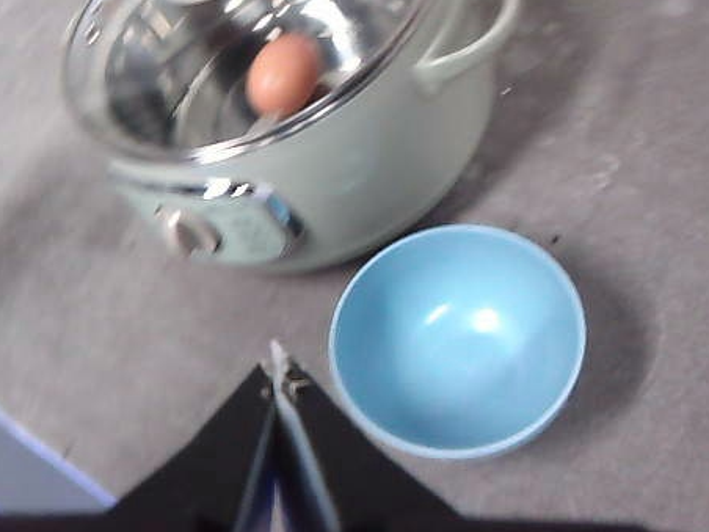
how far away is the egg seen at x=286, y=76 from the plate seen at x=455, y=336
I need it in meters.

Roughly 0.188 meters

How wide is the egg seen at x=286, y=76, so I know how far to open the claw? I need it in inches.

Roughly 1.7 inches

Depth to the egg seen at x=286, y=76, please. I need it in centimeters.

Roughly 43.9 centimeters

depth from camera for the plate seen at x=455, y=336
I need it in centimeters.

Roughly 38.0 centimeters

